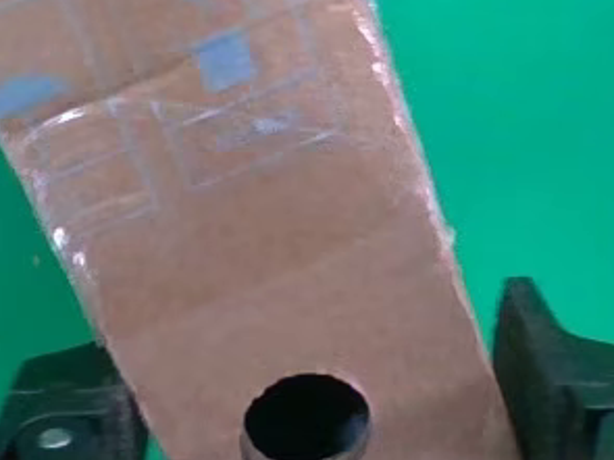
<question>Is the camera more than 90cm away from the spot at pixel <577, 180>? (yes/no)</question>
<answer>No.</answer>
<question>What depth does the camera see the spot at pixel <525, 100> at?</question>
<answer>About 39.4cm.</answer>
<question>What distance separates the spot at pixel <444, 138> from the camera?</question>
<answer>About 39.1cm.</answer>
